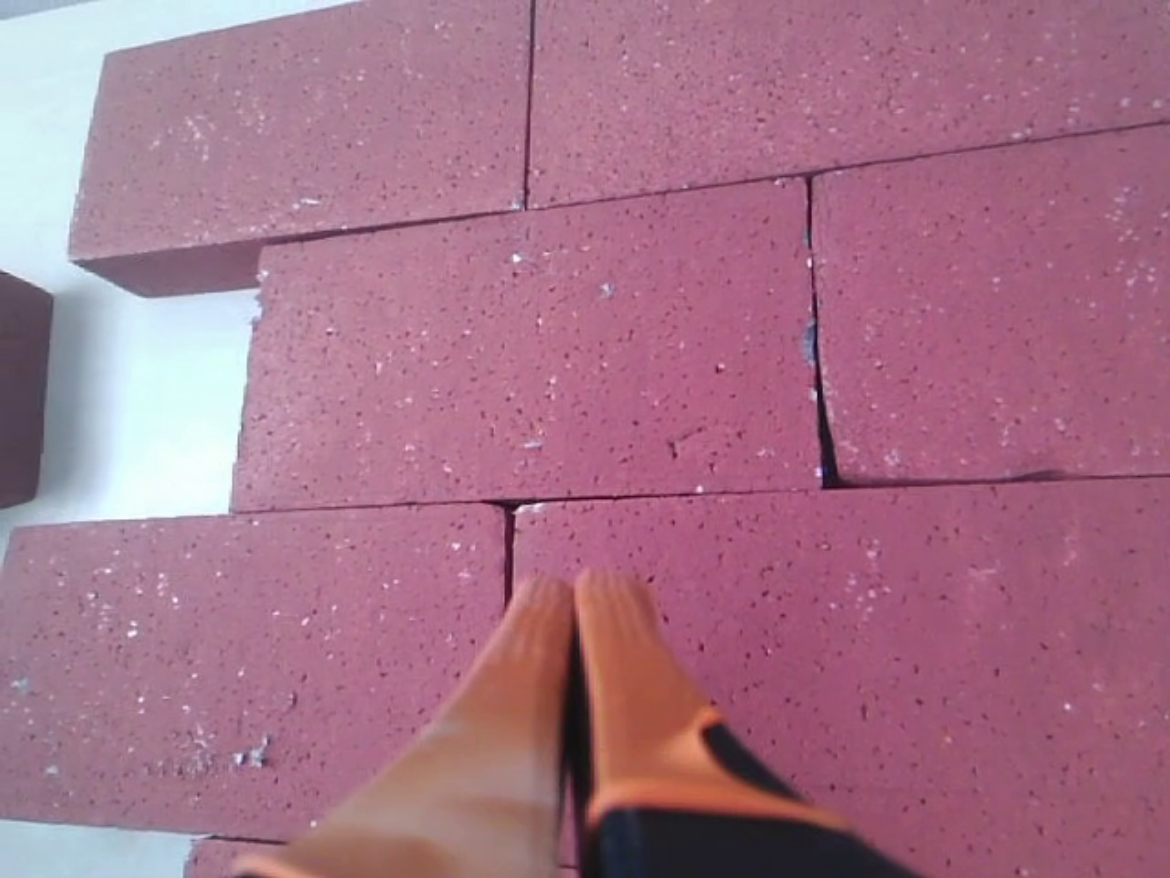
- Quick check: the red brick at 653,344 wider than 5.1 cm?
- Yes
